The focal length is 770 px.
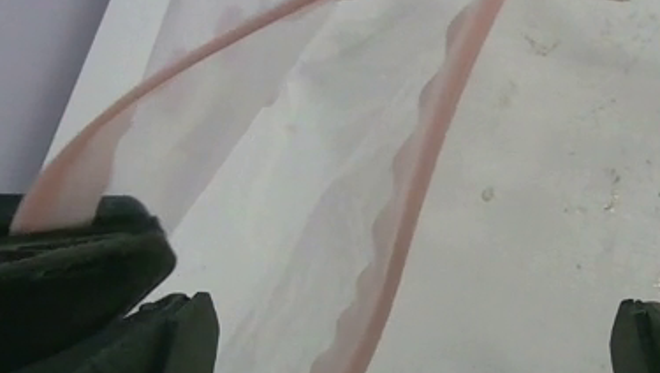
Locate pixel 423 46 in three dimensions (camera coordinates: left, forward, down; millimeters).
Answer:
(-51, 407, -74)

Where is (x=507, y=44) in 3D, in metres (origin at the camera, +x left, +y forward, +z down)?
(-0.089, 0.375, -0.070)

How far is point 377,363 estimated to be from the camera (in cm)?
37.0

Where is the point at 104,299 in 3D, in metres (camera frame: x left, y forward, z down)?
(0.040, 0.143, 0.021)

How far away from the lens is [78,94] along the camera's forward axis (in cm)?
59.8

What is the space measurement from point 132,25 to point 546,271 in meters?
0.374

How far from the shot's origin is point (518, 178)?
1.151 feet

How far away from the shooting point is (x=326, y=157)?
42.8 centimetres

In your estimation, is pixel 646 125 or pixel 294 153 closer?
pixel 646 125

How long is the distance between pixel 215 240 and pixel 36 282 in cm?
33.4

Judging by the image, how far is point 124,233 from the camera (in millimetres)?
143

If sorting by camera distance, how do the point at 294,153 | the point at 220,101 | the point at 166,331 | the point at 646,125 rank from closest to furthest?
the point at 166,331
the point at 646,125
the point at 294,153
the point at 220,101

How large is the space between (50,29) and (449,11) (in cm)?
34.3

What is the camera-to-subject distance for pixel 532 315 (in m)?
0.328

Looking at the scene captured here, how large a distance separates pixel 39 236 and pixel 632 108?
268 mm

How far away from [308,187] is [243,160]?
0.056 meters

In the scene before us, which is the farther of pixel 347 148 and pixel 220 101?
pixel 220 101

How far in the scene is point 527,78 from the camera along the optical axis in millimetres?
363

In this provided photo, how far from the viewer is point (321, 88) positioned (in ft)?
1.457

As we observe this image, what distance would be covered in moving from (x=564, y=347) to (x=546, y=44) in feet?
0.476

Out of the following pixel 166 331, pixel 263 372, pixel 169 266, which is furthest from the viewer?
pixel 263 372

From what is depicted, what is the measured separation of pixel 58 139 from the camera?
60.5 cm

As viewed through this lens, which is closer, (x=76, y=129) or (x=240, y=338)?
(x=240, y=338)
